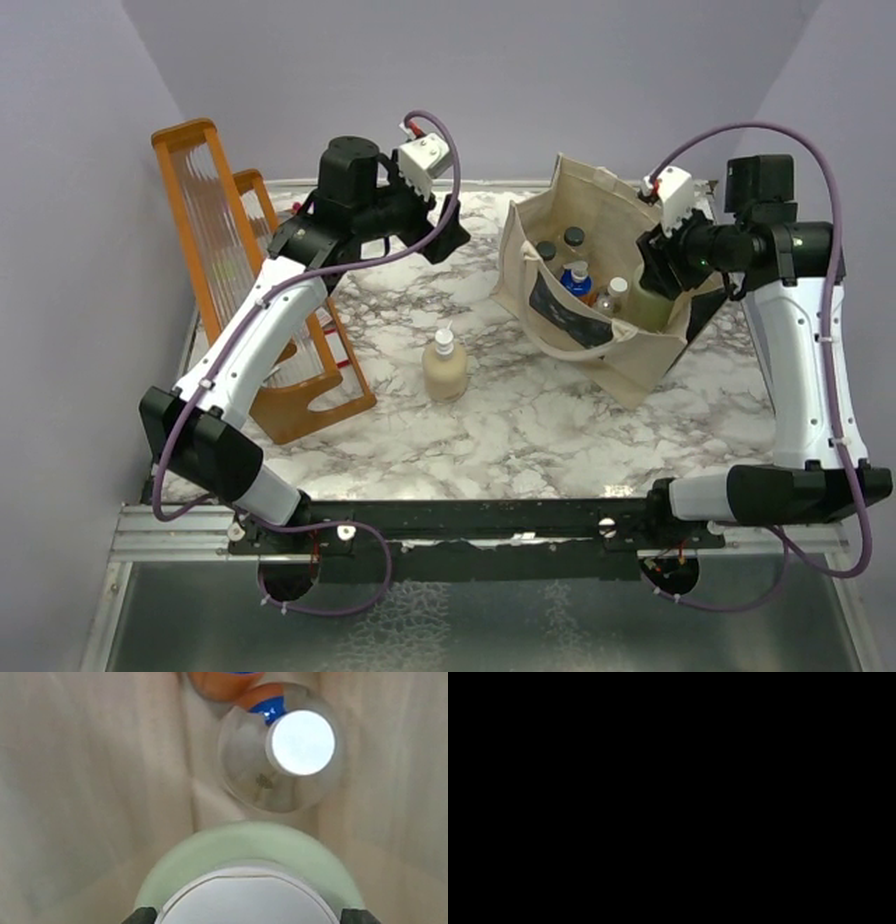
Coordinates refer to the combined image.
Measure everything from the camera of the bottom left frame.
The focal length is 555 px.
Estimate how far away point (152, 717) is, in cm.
35.4
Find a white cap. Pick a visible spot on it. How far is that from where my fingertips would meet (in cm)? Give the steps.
Where the fingertips would meet: pixel (252, 916), depth ≈ 14.9 cm
White cap: pixel (282, 751), depth ≈ 25.6 cm
Forward = object depth - fingertip depth = 25.6 - 14.9 = 10.7 cm
Right of the fingertips ≈ 0.9 cm
Down from the fingertips ≈ -6.3 cm
Straight-line distance = sqrt(forward^2 + right^2 + down^2) = sqrt(10.7^2 + 0.9^2 + (-6.3)^2) = 12.4 cm
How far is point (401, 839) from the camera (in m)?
0.282
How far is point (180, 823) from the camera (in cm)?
39.3
